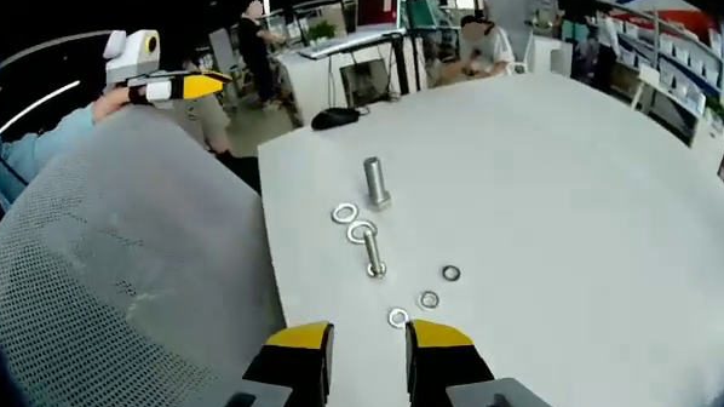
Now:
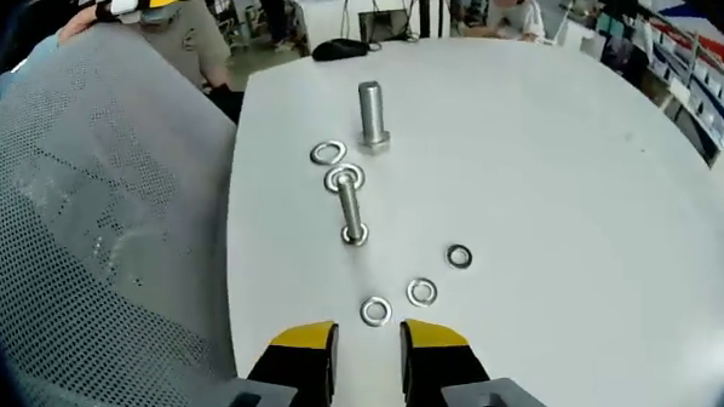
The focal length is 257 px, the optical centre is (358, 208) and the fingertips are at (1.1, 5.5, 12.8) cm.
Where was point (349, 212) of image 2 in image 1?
[372, 254]
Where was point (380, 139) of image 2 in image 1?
[383, 199]
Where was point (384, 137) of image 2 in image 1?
[386, 197]
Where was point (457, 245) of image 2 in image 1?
[448, 265]
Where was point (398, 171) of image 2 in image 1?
[402, 220]
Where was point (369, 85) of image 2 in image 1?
[371, 161]
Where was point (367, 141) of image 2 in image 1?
[373, 201]
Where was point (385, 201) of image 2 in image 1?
[395, 245]
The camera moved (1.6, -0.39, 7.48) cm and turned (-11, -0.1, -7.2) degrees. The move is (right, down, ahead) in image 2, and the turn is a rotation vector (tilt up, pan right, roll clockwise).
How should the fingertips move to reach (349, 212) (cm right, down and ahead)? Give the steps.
Same point in image 1: (372, 254)
Lens distortion: small
With the camera's turn undone = (372, 254) rotated by (11, 0.1, 7.2) degrees = (370, 206)
Parallax in x = 370 - 349 = 21 px
Pixels from centre = 370 - 358 = 12 px
Depth = (focal length * move right - pixels from centre * move ahead) / parallax = (257 * 1.6 - 12 * 7.48) / 21 = (411.2 - 89.76) / 21 = 321.44 / 21 = 15.3 cm
Right of the camera = (x - centre x) * depth / focal length = (349 - 358) * 15.3 / 257 = -0.5 cm
Down from the camera = (y - centre y) * depth / focal length = (212 - 208) * 15.3 / 257 = 0.2 cm
From the fingertips = (right, down, depth) - fingertips = (-0.5, 0.2, 15.3) - (1.1, 5.5, 12.8) = (-1.6, -5.3, 2.5) cm
Between the fingers? no
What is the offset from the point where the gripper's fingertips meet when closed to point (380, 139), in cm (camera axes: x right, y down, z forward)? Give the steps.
Same point in image 1: (383, 199)
Lens distortion: too large to triangulate
Estimated depth ~ 22.9 cm
Right of the camera ~ 2.1 cm
Down from the camera ~ -6.3 cm
From the fingertips = (right, down, depth) - fingertips = (2.1, -6.3, 22.9) - (1.1, 5.5, 12.8) = (1.0, -11.8, 10.1) cm
Between the fingers? no
